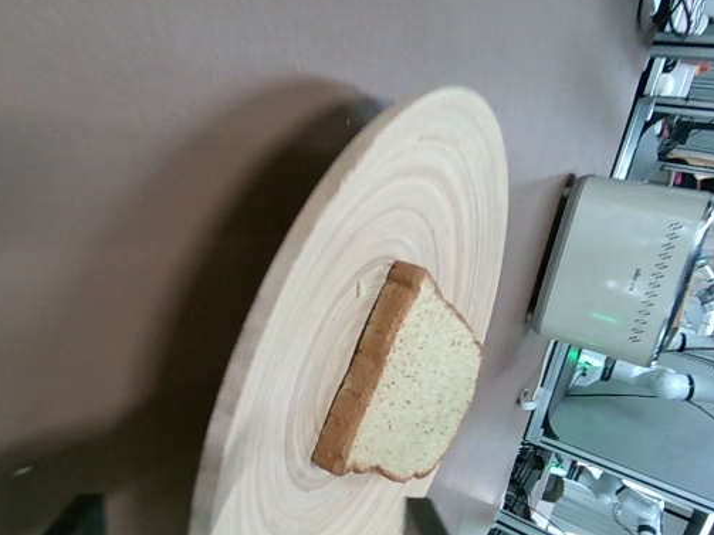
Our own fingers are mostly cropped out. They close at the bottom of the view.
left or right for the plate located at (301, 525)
Right

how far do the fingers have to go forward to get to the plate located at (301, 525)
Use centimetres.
12.0 centimetres

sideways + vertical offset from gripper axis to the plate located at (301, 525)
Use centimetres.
Right: 1.6 centimetres; down: 6.5 centimetres

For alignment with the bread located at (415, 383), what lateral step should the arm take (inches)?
Right: 3.1 inches

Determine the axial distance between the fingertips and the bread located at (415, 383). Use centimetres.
14.4 centimetres

